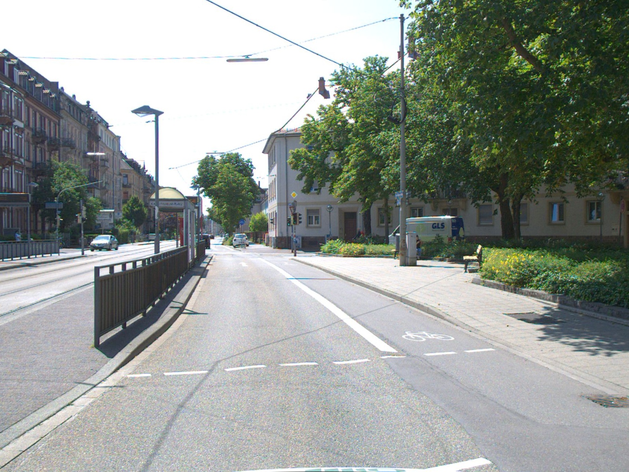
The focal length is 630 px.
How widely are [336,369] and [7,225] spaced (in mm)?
63554

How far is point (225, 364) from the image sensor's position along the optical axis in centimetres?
761

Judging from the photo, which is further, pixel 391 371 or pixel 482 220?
pixel 482 220

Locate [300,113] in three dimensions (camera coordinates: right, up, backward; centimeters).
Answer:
(-140, 1132, -6164)

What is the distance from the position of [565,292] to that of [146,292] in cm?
835

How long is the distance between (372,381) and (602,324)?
5.54 metres

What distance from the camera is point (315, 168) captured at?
174 ft

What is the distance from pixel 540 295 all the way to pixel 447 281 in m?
4.33

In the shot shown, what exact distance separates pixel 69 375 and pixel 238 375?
5.81 ft

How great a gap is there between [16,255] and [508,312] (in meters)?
29.6

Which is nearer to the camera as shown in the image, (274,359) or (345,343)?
(274,359)

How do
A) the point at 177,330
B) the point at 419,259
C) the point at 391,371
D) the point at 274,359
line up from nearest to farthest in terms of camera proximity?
the point at 391,371
the point at 274,359
the point at 177,330
the point at 419,259

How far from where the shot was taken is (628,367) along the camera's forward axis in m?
7.68

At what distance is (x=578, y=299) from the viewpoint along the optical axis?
12307 millimetres

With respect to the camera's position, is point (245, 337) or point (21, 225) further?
point (21, 225)

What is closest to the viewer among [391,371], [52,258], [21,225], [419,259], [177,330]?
[391,371]

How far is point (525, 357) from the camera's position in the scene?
849 cm

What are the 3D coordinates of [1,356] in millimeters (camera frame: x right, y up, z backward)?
(-3690, -1359, -7542)

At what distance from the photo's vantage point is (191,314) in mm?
12158

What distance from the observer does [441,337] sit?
395 inches

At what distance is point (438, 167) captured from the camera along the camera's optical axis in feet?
91.2

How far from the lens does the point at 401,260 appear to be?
2668 cm

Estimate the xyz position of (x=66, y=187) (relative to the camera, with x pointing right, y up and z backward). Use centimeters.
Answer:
(-2651, 493, -6809)
